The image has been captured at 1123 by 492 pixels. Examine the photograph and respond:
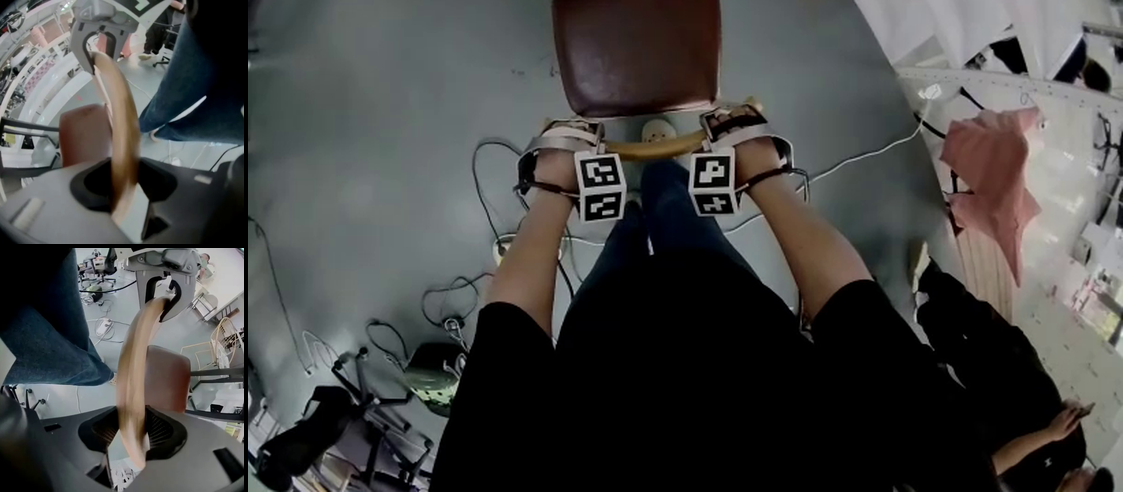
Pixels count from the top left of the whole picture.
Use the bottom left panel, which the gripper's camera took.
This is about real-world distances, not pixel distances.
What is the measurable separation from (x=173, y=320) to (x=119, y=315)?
930 mm

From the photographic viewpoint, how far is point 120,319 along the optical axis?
86.6 centimetres

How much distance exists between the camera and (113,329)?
0.837 metres

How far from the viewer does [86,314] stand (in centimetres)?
90.2

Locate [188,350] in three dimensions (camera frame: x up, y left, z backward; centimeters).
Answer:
(30.0, -98.6, -79.7)

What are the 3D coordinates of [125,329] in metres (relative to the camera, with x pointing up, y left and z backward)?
(0.515, -0.028, -0.841)

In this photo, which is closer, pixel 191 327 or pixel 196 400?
pixel 196 400

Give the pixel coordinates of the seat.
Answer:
(166, 379)

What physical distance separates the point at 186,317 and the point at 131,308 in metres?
1.228

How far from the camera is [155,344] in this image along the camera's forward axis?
811 millimetres

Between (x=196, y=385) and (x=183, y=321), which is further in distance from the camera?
(x=183, y=321)

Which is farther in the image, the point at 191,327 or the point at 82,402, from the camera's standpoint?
the point at 191,327

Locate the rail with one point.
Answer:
(133, 377)

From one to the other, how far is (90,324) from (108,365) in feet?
2.093

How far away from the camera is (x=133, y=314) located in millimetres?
890

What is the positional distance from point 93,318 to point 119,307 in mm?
427

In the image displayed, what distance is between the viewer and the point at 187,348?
80.3 centimetres

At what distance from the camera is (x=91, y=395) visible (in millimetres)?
694

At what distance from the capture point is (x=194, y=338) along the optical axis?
84.1cm
